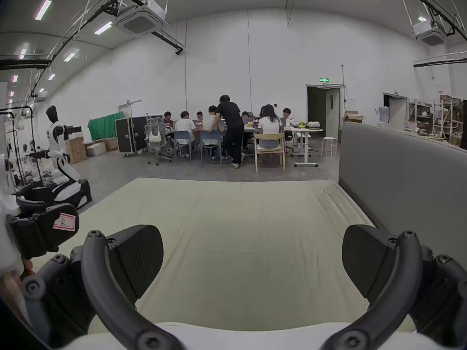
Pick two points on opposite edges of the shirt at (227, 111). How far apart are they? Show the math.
Actual span ≈ 54.3 cm
Endpoints: (225, 101), (232, 128)
Span in the image = √((232 − 225)² + (128 − 101)²) = 28 px
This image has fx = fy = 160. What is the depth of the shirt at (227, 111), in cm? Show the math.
Depth = focal length × actual span / span in the image = 160 × 54.3 / 28 = 310.3 cm
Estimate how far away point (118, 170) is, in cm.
317.0
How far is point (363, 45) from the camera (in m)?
4.82
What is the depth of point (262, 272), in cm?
51.4
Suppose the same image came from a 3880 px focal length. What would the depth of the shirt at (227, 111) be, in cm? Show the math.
Depth = focal length × actual span / span in the image = 3880 × 54.3 / 28 = 7524.4 cm
